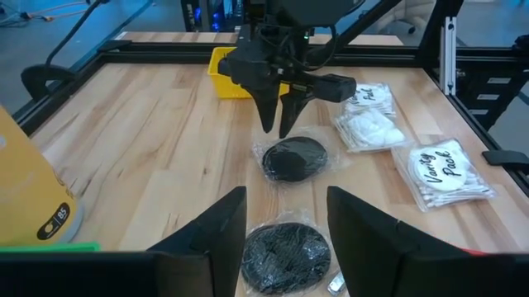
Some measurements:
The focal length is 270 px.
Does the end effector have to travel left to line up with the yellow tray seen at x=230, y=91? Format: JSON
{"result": true}
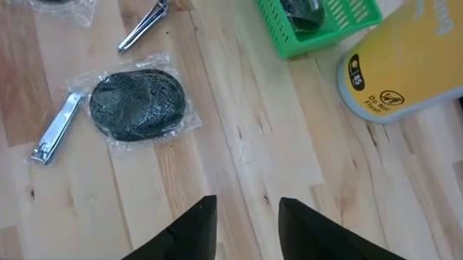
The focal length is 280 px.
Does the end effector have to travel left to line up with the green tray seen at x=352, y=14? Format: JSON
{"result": false}
